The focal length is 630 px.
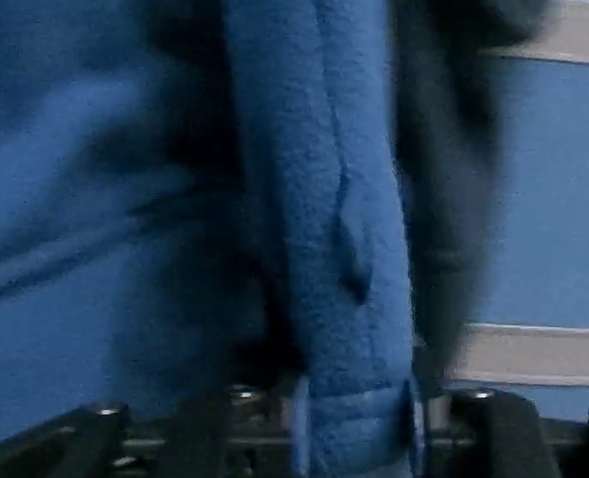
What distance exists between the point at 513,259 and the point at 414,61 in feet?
0.50

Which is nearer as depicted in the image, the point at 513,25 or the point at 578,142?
the point at 513,25

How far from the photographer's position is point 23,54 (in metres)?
0.14

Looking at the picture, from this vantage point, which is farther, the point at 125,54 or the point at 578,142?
the point at 578,142

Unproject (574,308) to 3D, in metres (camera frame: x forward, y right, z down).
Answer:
(0.391, 0.183, 0.047)

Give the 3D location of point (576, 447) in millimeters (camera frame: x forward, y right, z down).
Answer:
(86, 42, 32)

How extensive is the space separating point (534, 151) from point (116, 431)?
1.156 feet

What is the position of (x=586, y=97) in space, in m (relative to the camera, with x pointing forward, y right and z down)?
(0.368, 0.185, -0.090)

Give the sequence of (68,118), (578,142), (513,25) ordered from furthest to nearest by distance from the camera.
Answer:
(578,142) → (513,25) → (68,118)

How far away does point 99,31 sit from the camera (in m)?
0.15

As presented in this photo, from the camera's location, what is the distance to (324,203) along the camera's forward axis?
0.13 meters

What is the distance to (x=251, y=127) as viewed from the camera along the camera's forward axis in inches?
5.10

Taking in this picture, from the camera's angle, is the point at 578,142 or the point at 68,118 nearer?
the point at 68,118

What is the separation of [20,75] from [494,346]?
35.1cm

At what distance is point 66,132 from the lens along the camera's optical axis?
0.15m

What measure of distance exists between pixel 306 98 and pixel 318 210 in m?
0.02

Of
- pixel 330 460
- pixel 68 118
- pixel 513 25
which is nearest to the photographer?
pixel 330 460

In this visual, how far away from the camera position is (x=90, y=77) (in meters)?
0.15

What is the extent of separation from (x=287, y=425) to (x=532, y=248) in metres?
0.33

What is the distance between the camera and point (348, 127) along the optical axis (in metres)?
0.12

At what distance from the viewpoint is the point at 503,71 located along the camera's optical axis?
0.38m

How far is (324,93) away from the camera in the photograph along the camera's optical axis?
0.12m

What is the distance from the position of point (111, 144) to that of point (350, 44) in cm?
7.0
